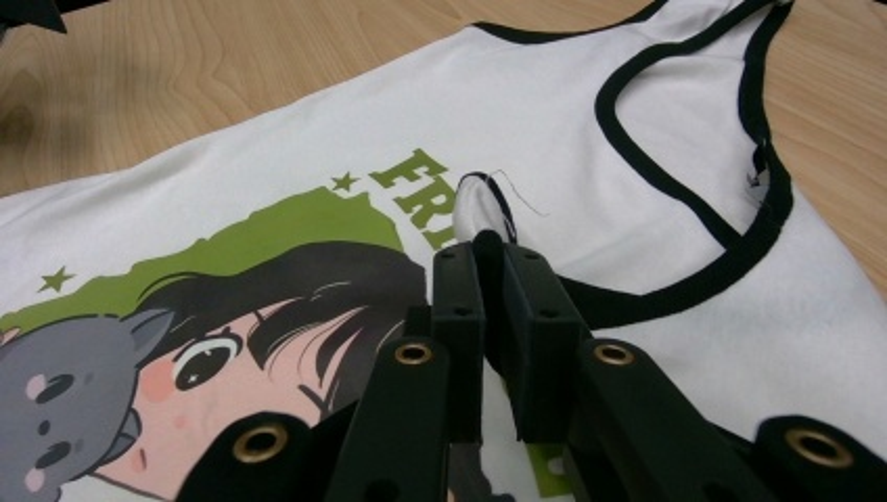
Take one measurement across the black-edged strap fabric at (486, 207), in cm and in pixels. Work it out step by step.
Real size ≈ 2.1 cm
Endpoints: (455, 207), (507, 207)
Size in pixels = 507 - 455 = 52 px
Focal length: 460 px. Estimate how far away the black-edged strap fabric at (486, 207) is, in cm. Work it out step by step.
Depth = focal length · real size / size in pixels = 460 · 2.1 / 52 = 18.6 cm
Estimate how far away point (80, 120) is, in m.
0.27
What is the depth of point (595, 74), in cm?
22.7
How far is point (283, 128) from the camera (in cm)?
23.5
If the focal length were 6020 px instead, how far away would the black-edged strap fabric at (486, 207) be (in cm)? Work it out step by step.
Depth = focal length · real size / size in pixels = 6020 · 2.1 / 52 = 243.1 cm
